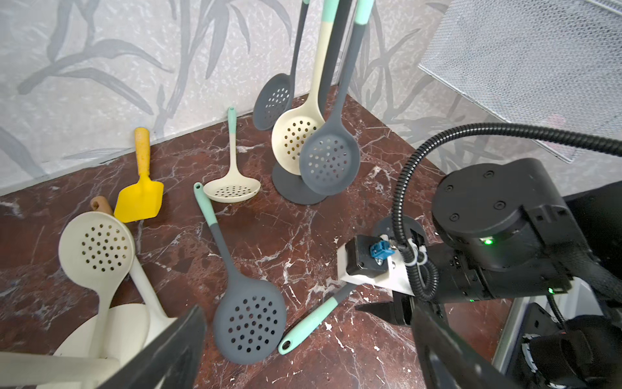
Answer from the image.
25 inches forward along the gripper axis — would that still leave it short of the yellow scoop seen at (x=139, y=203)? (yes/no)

No

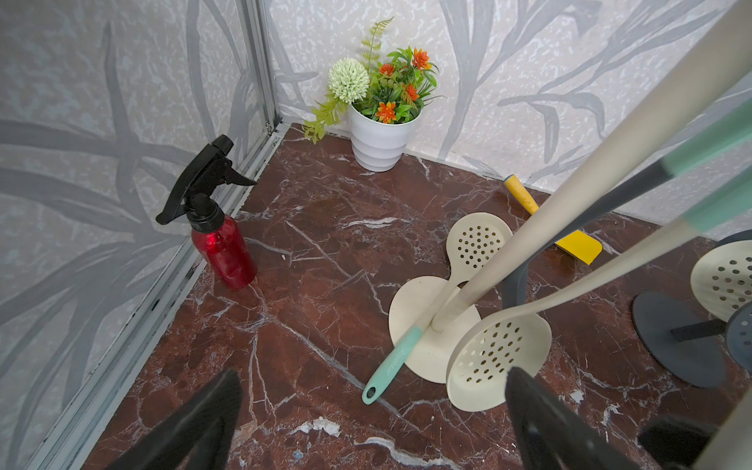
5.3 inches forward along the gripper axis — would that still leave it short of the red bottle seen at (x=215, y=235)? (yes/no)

Yes

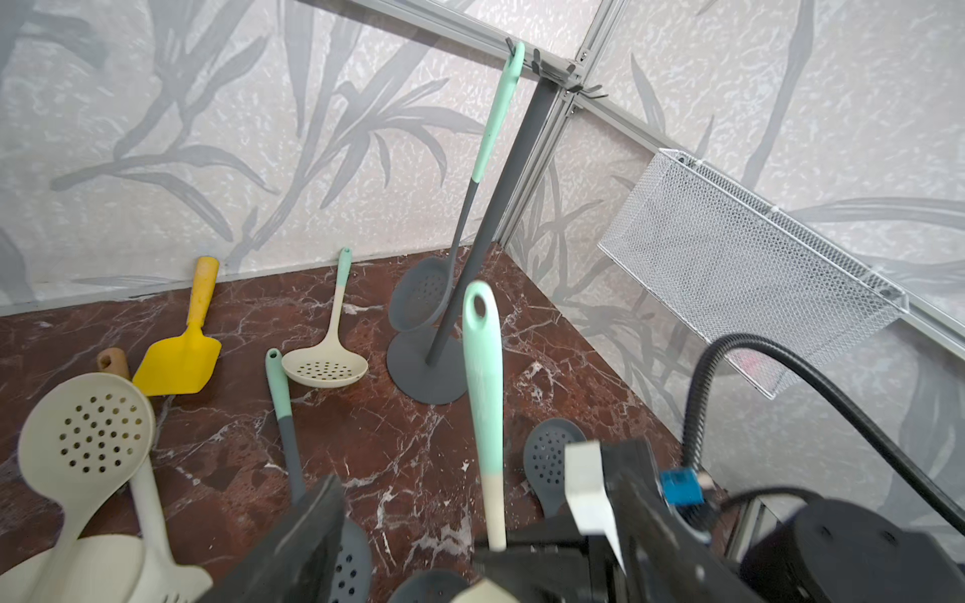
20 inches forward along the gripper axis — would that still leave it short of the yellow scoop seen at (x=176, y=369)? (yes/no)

No

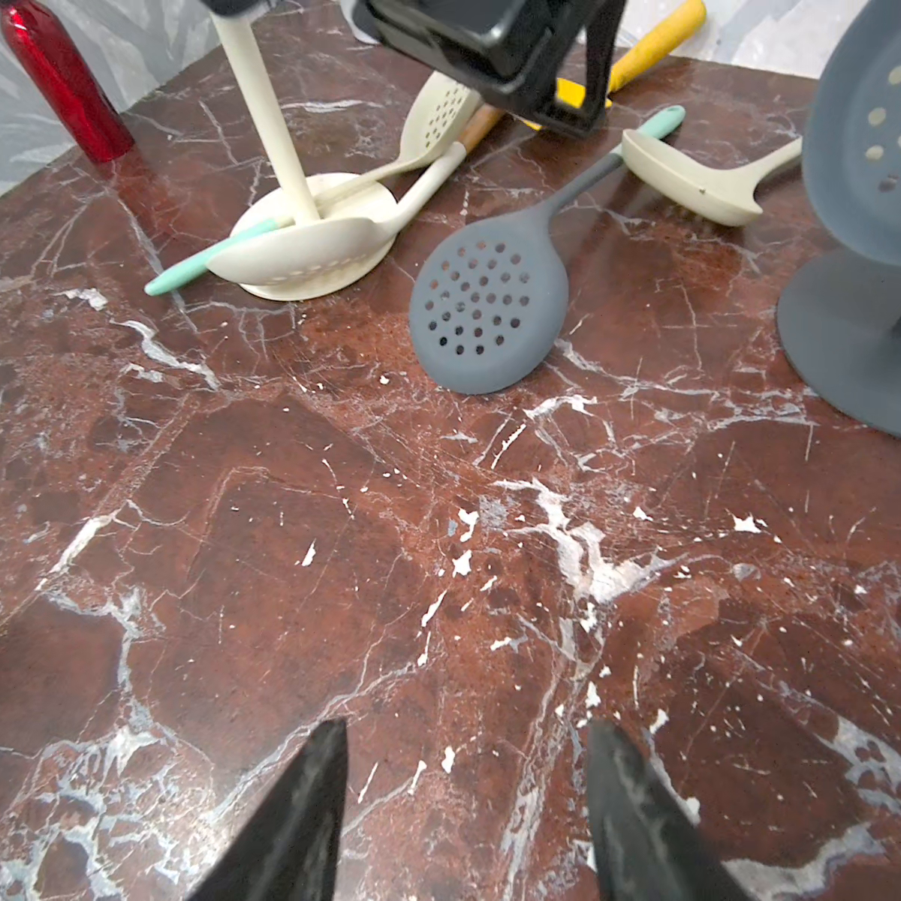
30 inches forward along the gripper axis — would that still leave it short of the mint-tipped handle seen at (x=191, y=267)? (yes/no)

No

